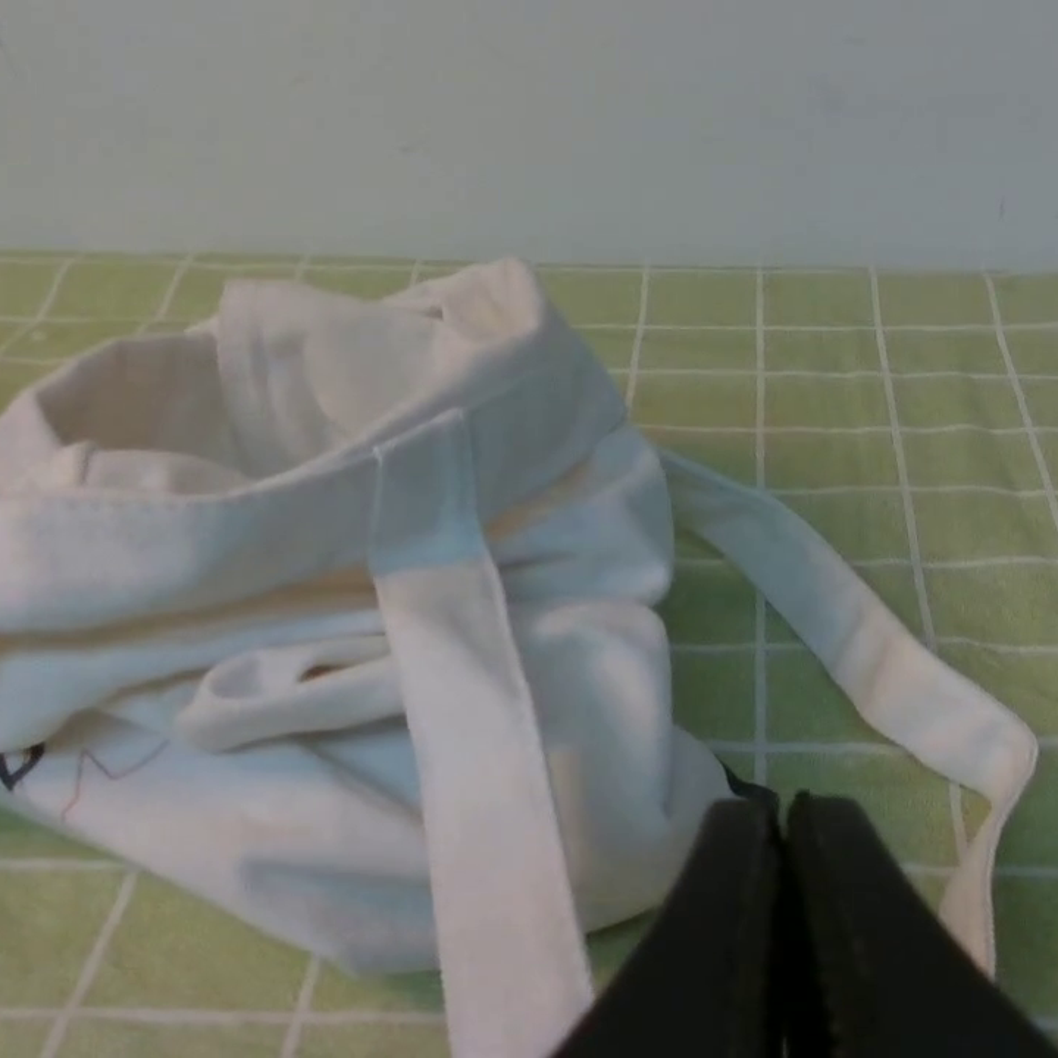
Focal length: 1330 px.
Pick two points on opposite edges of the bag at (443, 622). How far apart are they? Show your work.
Real size ≈ 15.1 cm
Edges: (288, 940), (582, 342)
Size in pixels = √((582 - 288)² + (940 - 342)²) = 666 px
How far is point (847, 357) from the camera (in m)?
0.519
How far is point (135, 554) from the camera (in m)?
0.251
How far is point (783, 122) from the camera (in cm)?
52.9
